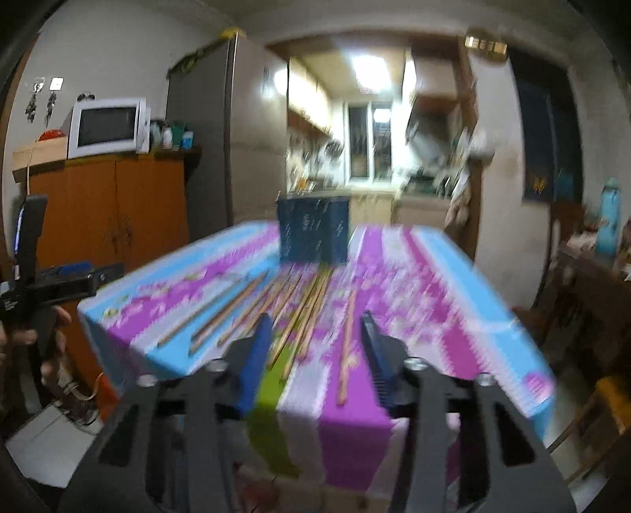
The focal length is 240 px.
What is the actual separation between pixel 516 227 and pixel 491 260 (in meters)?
0.30

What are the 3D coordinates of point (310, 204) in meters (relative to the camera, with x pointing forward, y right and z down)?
(0.444, -0.011, -0.106)

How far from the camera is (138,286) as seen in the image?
0.39 metres

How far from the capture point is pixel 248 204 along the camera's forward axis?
118.3 centimetres

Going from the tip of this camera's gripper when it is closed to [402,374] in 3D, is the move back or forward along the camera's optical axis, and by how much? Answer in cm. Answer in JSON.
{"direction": "back", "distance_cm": 5.3}

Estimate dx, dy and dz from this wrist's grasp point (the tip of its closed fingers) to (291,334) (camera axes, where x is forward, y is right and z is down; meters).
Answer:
(0.143, -0.030, 0.049)

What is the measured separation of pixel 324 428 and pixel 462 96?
201.7 centimetres

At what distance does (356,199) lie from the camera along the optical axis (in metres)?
3.21

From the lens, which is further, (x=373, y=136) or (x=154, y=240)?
(x=373, y=136)

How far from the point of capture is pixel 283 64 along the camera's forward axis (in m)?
1.21

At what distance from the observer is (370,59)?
1.88 m

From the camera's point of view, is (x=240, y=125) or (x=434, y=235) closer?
(x=434, y=235)

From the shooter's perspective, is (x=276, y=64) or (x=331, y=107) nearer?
(x=276, y=64)

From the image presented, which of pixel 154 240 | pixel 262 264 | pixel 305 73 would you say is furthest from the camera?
pixel 305 73

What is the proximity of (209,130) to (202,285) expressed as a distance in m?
0.99

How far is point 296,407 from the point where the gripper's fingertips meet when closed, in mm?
94

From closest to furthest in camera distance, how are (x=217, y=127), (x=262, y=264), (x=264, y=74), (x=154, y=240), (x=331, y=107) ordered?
(x=262, y=264)
(x=154, y=240)
(x=217, y=127)
(x=264, y=74)
(x=331, y=107)

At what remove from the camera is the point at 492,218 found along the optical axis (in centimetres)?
127.2

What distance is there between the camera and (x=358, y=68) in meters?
2.12

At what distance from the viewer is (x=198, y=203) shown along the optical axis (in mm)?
1161

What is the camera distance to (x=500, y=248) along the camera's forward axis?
1310mm

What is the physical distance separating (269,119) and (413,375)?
1476 millimetres

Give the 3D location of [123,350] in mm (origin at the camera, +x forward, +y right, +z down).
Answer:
(230, -259, 120)

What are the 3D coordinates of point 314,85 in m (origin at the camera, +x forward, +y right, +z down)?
(2.409, -0.024, -2.166)

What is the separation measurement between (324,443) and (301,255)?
1.206ft

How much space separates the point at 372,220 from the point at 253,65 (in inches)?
100.95

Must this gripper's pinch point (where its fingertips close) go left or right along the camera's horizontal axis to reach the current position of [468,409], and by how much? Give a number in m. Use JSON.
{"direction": "right", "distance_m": 0.051}
